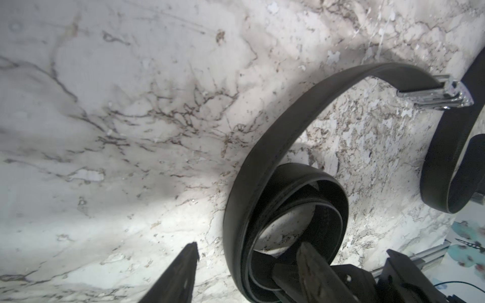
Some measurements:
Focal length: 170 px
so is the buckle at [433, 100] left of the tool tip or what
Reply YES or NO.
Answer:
NO
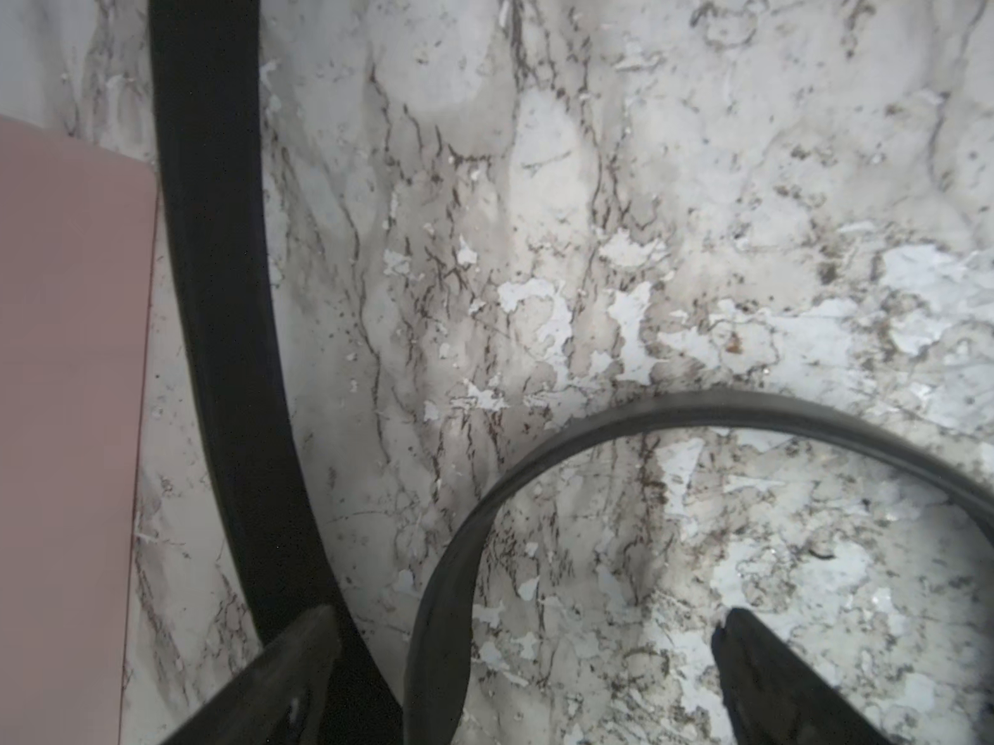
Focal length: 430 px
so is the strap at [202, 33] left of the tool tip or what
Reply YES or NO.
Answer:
YES
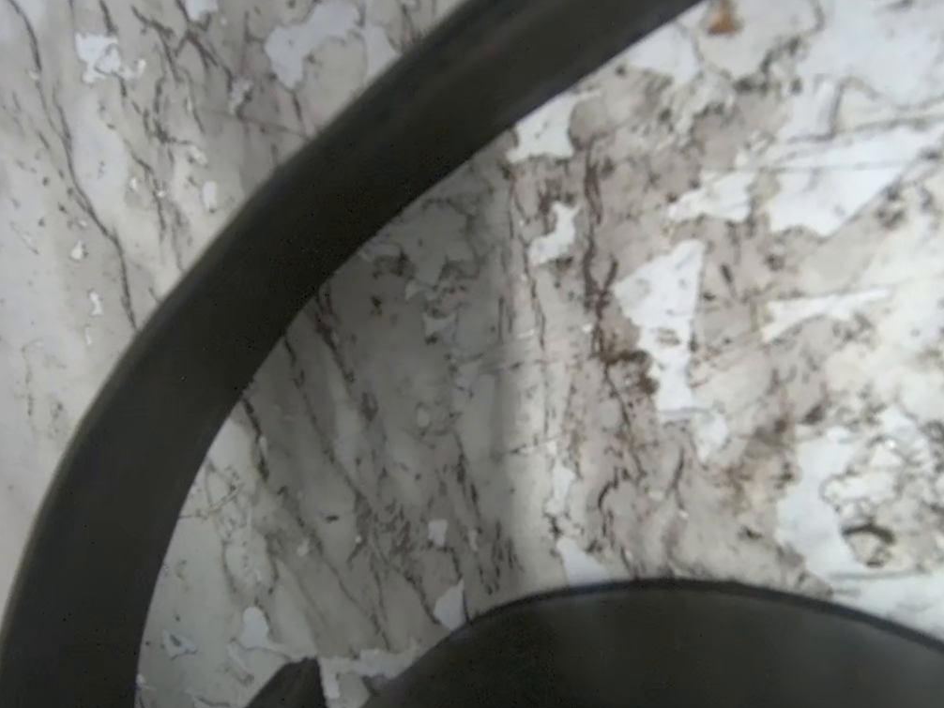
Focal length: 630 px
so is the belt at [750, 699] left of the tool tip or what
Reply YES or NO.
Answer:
NO
